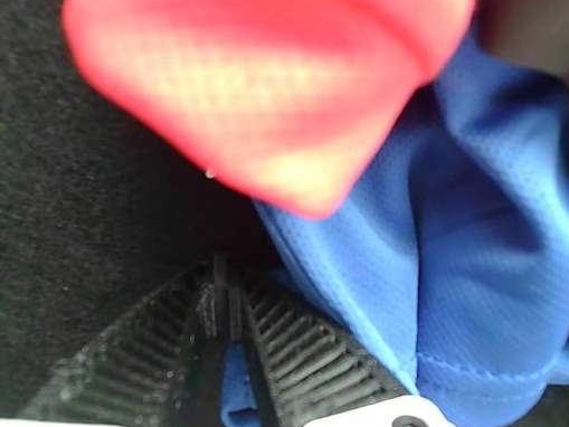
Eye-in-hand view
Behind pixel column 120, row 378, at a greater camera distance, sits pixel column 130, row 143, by 5.2 cm.
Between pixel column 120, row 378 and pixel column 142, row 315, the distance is 1.7 cm.
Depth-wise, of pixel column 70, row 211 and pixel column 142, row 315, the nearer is pixel column 142, row 315.
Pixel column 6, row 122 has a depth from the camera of 14.1 cm.
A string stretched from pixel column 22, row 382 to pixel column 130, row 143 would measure 8.0 cm.
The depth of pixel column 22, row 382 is 15.3 cm.
